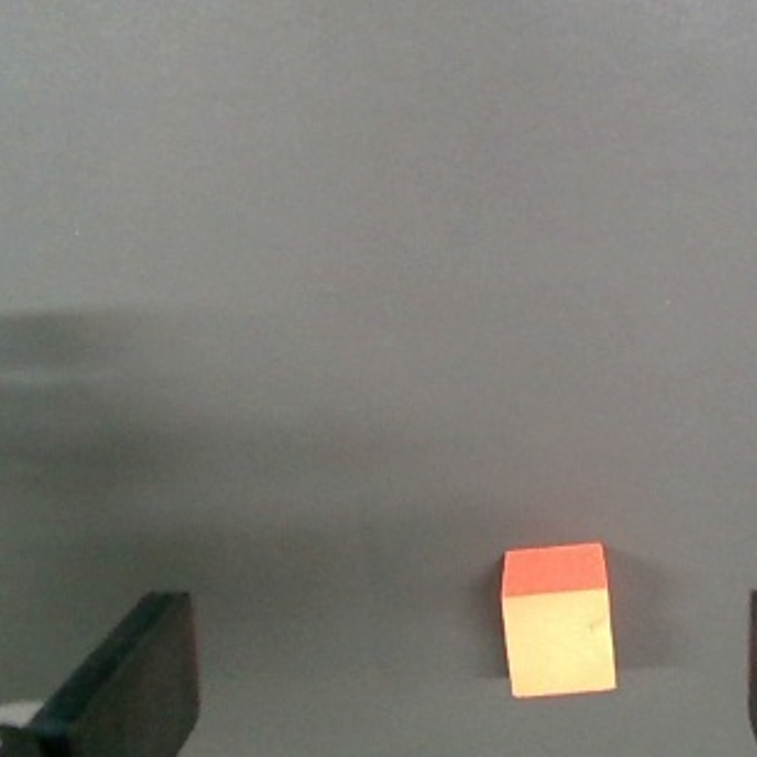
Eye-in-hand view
Give the true size of the orange block along its longest axis. Give it in inches. Digits only.
3.3
What is the depth value of the orange block? Give it in inches. Digits only.
21.6
Hey, how wide's the orange block? Give it in inches. Digits only.
2.3
